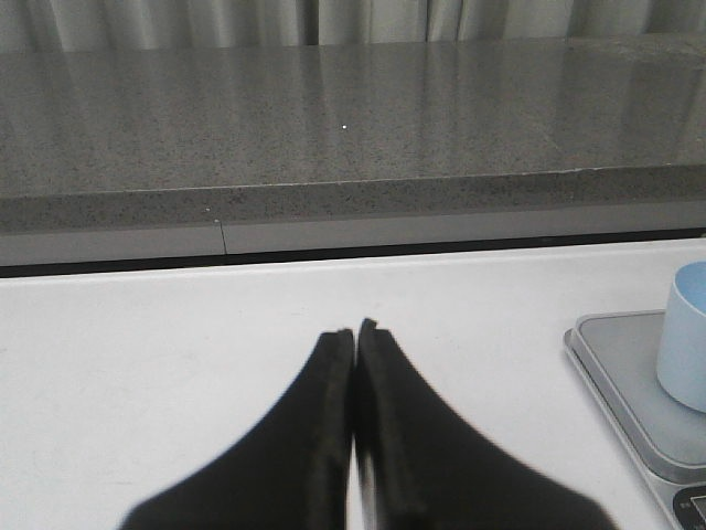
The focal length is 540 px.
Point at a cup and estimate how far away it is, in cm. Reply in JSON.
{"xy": [682, 345], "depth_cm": 35.5}
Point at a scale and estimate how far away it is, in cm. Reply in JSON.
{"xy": [613, 347], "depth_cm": 42.4}
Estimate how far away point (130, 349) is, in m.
0.485
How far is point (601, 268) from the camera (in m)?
0.578
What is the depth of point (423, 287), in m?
0.556
